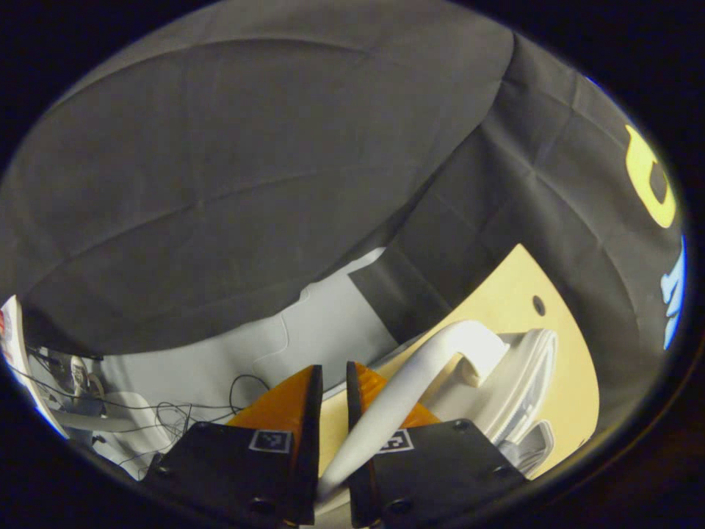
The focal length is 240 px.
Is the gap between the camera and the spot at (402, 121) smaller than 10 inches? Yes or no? No.
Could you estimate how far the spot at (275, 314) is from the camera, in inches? 48.0
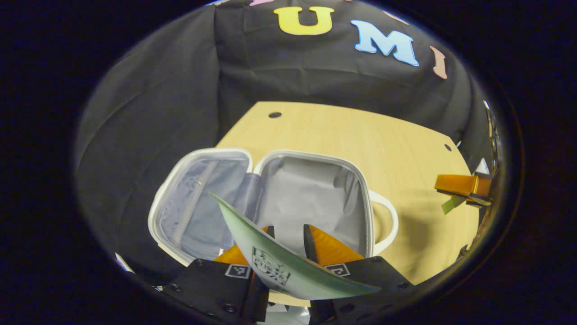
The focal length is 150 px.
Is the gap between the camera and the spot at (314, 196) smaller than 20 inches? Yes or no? Yes.
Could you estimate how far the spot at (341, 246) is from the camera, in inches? 3.3
